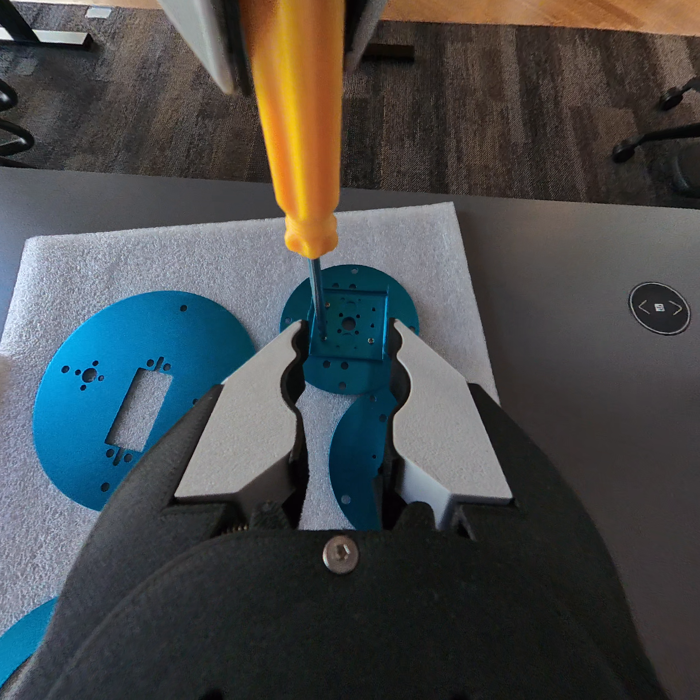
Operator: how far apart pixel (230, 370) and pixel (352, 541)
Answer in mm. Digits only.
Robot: 132
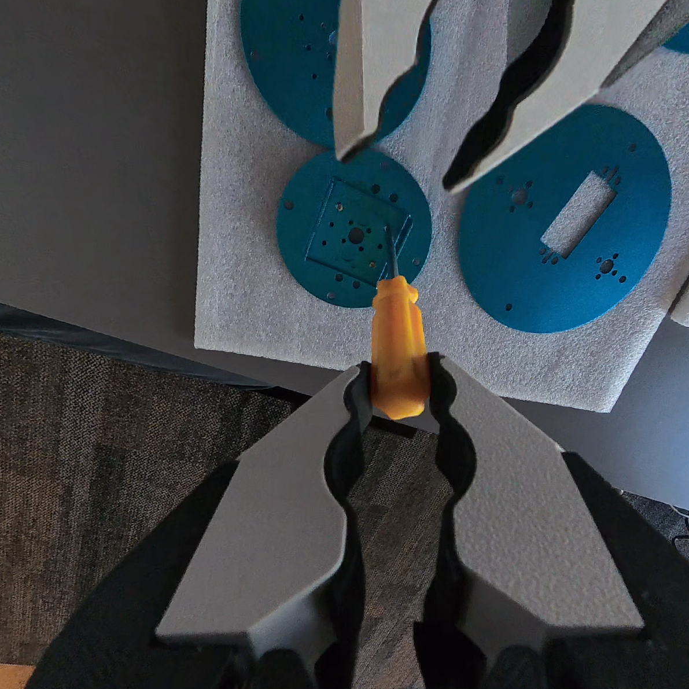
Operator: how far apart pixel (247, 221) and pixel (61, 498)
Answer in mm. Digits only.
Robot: 1267
